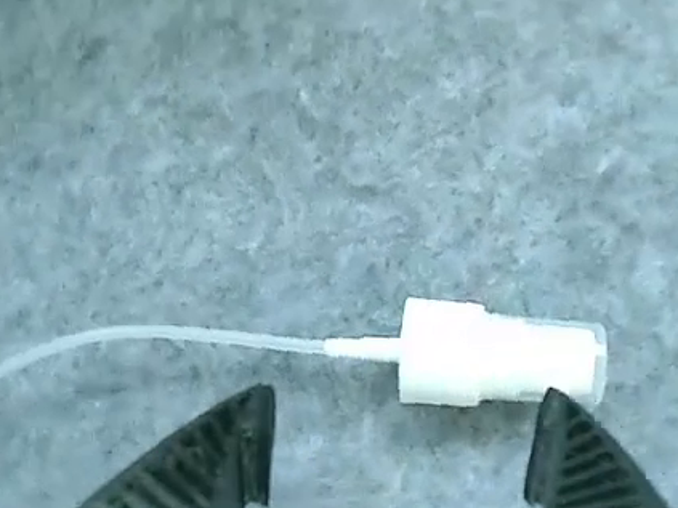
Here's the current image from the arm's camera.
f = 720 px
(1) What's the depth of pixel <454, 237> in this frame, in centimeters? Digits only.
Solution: 16.7
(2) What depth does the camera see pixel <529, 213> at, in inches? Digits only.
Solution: 6.4
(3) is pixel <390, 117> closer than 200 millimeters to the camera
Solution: yes
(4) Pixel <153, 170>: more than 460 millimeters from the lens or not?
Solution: no
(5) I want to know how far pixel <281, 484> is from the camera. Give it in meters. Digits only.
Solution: 0.172
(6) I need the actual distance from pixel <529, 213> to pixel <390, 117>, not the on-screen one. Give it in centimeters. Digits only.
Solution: 4.0
